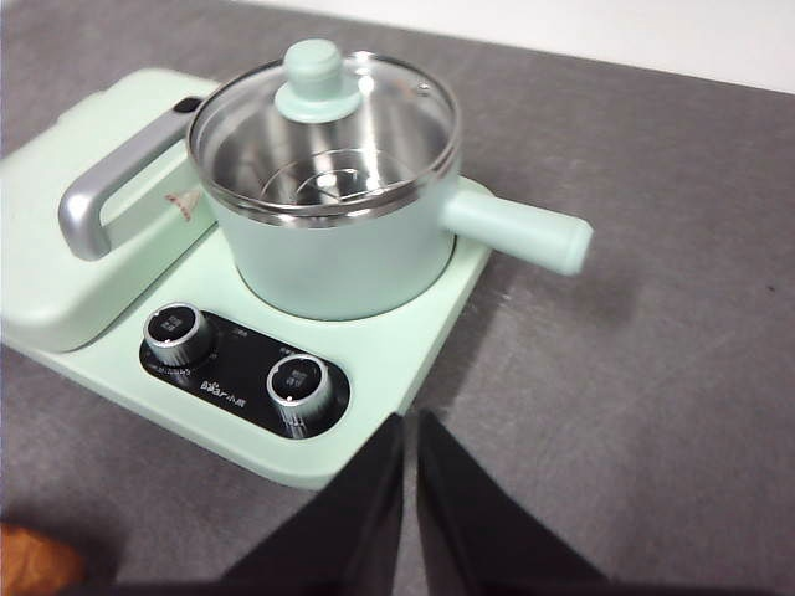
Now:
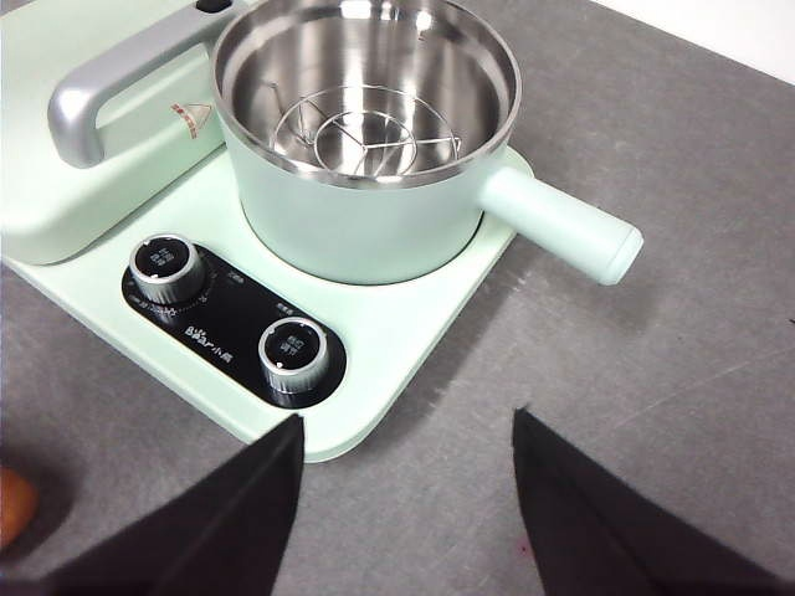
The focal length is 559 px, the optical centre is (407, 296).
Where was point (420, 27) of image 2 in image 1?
[366, 91]
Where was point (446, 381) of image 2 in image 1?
[451, 399]
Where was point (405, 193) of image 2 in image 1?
[375, 222]
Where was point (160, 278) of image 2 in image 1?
[172, 342]
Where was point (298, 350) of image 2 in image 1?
[303, 382]
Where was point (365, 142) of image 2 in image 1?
[340, 195]
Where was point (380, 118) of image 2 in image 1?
[349, 174]
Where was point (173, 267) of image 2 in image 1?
[182, 330]
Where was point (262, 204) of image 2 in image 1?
[253, 261]
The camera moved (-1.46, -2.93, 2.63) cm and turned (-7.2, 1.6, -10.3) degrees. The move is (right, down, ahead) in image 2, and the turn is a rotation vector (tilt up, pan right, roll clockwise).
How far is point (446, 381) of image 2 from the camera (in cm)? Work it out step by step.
Match in image 1: (451, 399)
Lens distortion: small
With the camera's turn undone = (451, 399) rotated by (7.2, -1.6, 10.3) degrees = (422, 333)
Disparity in y = 333 - 381 = -48 px
Pixels from centre = 333 - 296 = 37 px
Depth = (focal length × move down - pixels from centre × move ahead) / disparity = (559 × (-2.93) - 37 × 2.63) / (-48) = (-1637.87 - 97.31) / (-48) = -1735.18 / (-48) = 36.1 cm
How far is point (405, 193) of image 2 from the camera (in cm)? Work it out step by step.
Match in image 1: (375, 222)
Lens distortion: small
With the camera's turn undone = (375, 222) rotated by (7.2, -1.6, 10.3) degrees = (379, 143)
Disparity in y = 143 - 193 = -50 px
Pixels from centre = 143 - 296 = -153 px
Depth = (focal length × move down - pixels from centre × move ahead) / disparity = (559 × (-2.93) - (-153) × 2.63) / (-50) = (-1637.87 - (-402.39)) / (-50) = -1235.48 / (-50) = 24.7 cm
